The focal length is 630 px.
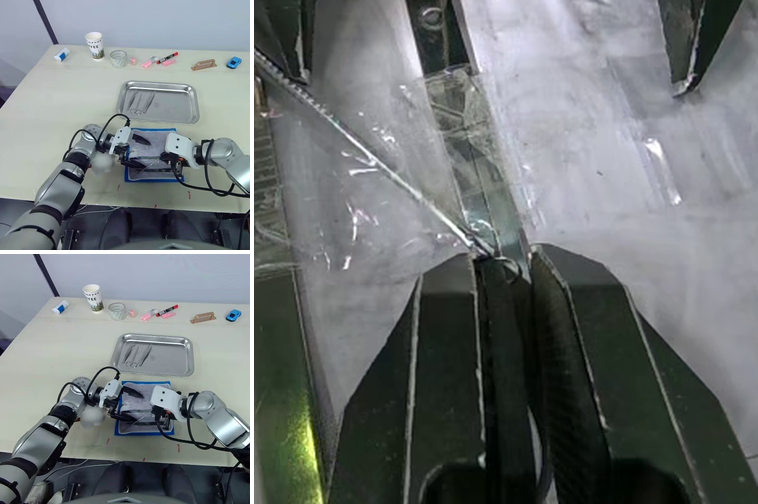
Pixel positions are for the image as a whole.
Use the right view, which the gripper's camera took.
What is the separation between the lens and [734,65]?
0.140m

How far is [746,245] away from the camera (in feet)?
0.420

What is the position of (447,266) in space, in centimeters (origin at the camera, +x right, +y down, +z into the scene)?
(-0.9, 0.2, 9.2)

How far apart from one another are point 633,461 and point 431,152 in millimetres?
77

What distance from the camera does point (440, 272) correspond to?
0.089 m

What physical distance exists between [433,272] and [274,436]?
4.2 centimetres

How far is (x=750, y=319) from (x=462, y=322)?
0.072 meters

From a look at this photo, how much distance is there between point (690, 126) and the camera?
0.135 m

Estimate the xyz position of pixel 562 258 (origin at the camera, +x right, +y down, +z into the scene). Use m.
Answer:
(0.008, 0.001, 0.092)

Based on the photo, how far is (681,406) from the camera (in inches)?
2.59

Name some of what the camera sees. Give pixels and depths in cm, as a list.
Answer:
- thin probe [274,73]: 12.1 cm

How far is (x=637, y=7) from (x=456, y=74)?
4.6cm

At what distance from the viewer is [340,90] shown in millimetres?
124

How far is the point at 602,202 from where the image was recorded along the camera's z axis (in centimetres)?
12.8

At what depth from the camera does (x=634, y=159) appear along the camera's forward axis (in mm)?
131
